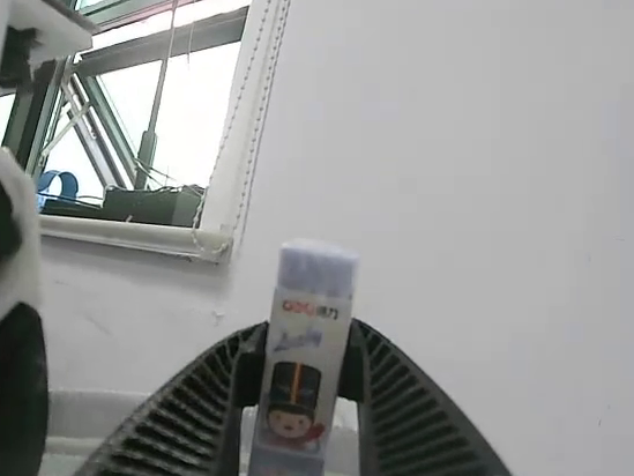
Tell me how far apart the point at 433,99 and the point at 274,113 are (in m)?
0.204

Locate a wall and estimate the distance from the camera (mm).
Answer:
(509, 162), 426 mm

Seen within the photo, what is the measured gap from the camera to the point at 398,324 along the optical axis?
46.3cm

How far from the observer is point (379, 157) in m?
0.505

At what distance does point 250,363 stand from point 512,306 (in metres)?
0.335

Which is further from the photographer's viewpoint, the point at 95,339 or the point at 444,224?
the point at 95,339

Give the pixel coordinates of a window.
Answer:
(129, 127)

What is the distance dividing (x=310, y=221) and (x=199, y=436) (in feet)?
1.514

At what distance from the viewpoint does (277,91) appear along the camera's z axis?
2.003ft

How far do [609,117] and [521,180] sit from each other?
7.7 centimetres

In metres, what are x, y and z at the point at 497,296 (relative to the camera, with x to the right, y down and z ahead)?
(0.144, 0.047, 0.413)

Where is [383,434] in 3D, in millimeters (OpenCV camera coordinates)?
(12, 34, 90)

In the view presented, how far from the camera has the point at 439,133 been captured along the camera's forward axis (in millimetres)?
470

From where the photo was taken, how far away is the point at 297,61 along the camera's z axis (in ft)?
1.965

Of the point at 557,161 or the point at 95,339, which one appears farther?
the point at 95,339

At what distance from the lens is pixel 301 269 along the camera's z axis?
0.392 ft

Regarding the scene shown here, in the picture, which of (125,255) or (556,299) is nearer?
(556,299)

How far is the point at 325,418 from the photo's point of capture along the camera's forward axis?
4.78 inches

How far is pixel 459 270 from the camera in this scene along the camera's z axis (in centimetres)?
43.6
